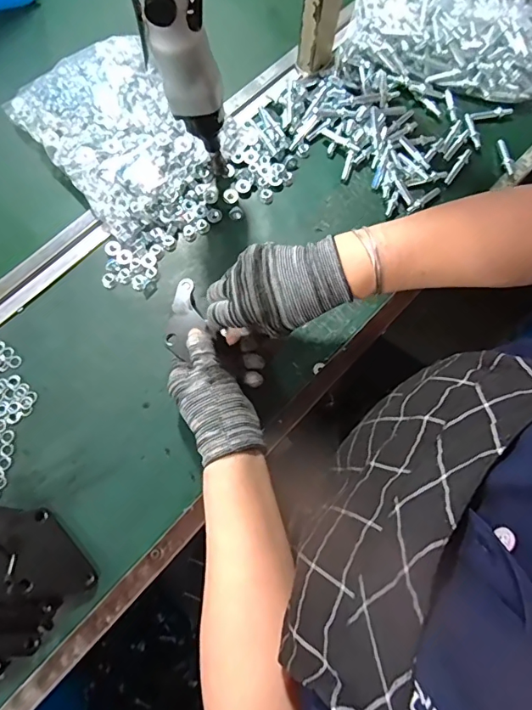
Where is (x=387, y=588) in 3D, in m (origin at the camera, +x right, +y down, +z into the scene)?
(0.061, 0.115, 0.256)

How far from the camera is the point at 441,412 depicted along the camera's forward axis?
30.6cm

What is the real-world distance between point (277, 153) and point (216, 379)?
292 mm

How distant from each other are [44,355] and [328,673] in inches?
14.76

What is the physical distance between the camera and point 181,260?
0.508 meters

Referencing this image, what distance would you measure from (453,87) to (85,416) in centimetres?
57.7

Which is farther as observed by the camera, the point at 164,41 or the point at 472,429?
the point at 164,41

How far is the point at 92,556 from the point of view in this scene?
1.471 feet

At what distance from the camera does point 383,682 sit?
9.21 inches

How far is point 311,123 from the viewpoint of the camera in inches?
21.24

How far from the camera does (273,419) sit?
0.480 meters

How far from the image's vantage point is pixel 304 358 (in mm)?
496

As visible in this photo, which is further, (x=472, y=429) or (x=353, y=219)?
(x=353, y=219)

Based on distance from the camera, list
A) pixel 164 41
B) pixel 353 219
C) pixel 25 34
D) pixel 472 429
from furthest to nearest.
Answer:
1. pixel 25 34
2. pixel 353 219
3. pixel 164 41
4. pixel 472 429

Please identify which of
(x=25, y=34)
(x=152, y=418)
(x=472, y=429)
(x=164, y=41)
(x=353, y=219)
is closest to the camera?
(x=472, y=429)

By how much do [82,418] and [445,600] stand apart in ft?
1.195

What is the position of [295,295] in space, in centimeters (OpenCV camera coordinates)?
(2.4, -5.0, 38.1)

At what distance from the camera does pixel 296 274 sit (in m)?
0.383

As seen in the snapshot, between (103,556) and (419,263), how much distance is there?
37.8 cm

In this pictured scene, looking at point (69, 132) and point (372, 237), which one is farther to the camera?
point (69, 132)

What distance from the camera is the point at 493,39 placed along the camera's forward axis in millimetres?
534

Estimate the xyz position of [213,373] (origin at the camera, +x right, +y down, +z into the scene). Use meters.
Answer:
(-0.046, 0.014, 0.410)

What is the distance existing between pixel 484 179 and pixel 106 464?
1.705ft
